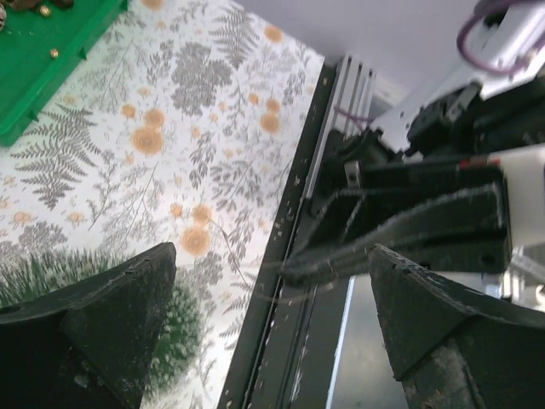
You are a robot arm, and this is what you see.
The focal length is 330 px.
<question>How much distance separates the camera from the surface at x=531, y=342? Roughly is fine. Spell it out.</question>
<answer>fifty-four millimetres</answer>
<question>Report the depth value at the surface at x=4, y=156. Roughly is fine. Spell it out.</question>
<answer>four hundred twenty-seven millimetres</answer>
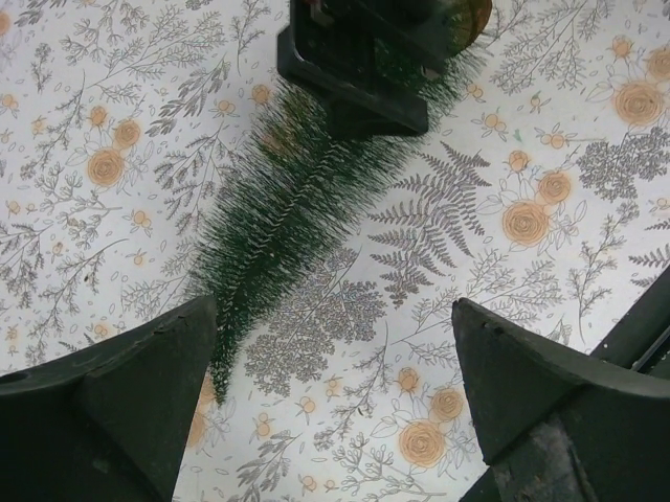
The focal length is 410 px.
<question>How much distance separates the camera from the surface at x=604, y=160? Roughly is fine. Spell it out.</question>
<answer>three hundred sixty millimetres</answer>
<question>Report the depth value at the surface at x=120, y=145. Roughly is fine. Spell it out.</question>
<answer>four hundred thirteen millimetres</answer>
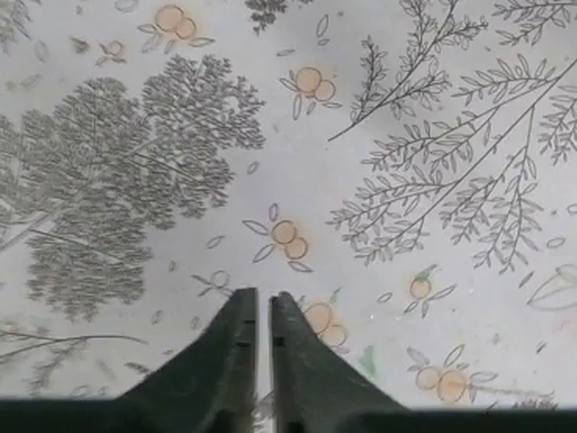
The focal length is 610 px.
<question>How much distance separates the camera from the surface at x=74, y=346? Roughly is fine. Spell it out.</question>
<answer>two hundred forty-two millimetres</answer>
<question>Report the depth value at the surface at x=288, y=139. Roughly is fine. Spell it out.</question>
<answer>two hundred forty-three millimetres</answer>
